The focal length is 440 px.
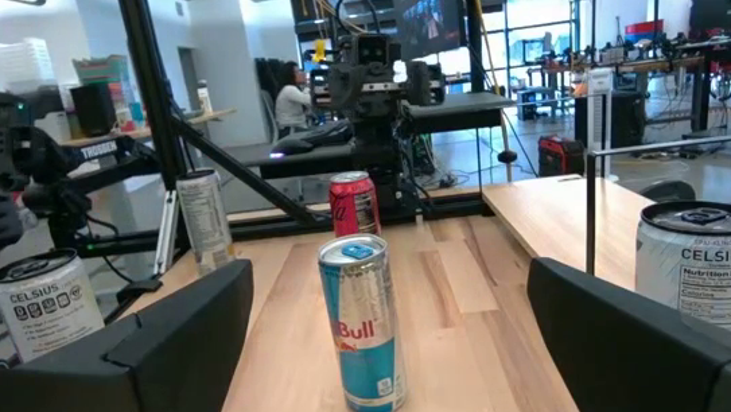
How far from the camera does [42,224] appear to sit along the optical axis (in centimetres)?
81.6

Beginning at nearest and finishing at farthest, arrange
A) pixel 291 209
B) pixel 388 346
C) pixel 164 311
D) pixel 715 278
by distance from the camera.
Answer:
1. pixel 164 311
2. pixel 715 278
3. pixel 388 346
4. pixel 291 209

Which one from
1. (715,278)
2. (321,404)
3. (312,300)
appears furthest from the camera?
(312,300)

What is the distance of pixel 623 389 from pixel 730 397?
0.79 inches

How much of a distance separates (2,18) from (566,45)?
5324 mm

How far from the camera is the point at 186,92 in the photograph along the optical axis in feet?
15.148

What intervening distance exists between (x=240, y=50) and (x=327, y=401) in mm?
5044

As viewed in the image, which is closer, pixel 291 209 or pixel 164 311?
pixel 164 311

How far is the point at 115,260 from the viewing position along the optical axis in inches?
32.81

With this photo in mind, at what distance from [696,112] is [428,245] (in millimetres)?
4751

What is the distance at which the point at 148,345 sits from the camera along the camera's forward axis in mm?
63

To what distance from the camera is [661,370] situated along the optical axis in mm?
68

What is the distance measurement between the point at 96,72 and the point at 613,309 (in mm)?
2806

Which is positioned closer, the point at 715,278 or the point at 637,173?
the point at 715,278

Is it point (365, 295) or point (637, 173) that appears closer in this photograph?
point (365, 295)

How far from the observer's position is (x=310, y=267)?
64.1cm

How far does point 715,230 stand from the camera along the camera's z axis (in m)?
0.258

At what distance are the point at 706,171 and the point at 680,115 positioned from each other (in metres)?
1.333

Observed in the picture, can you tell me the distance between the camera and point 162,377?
66 millimetres

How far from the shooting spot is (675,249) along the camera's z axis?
0.265 metres

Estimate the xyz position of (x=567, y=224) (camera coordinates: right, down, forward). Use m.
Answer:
(0.255, 0.023, 0.556)

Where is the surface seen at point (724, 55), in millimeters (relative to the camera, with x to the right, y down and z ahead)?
(3161, -1321, 3855)

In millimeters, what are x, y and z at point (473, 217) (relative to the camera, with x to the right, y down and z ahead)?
(183, 19, 751)
